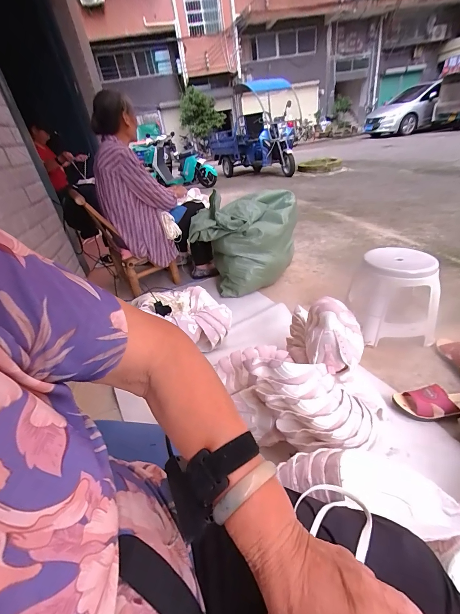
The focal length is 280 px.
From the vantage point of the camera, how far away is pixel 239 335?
45.91 inches

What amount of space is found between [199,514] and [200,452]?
6.4cm

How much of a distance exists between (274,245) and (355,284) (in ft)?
1.479

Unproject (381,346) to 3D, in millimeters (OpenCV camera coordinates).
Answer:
(579, 152, 1071)

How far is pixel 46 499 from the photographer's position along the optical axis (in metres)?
0.151

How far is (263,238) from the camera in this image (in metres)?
1.389

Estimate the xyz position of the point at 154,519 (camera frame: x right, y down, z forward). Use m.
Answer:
(-0.072, 0.201, 0.265)

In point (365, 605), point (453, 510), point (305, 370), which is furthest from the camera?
point (305, 370)

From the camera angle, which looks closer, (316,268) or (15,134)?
(15,134)

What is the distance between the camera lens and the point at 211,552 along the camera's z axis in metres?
0.291

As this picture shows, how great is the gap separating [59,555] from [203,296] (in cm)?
108.1

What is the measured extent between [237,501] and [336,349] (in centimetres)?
59.0

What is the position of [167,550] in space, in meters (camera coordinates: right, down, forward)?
(-0.055, 0.215, 0.248)

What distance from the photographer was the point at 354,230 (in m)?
2.326

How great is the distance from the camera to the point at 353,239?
2202 mm

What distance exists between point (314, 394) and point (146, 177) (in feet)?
3.984

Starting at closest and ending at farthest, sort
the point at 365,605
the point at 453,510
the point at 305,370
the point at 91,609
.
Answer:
the point at 91,609 → the point at 365,605 → the point at 453,510 → the point at 305,370

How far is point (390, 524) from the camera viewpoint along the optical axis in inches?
12.81

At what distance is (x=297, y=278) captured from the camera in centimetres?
169.1

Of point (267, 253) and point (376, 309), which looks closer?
point (376, 309)

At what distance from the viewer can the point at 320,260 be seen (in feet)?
6.198

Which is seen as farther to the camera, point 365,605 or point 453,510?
point 453,510

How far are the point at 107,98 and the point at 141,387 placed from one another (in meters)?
1.439
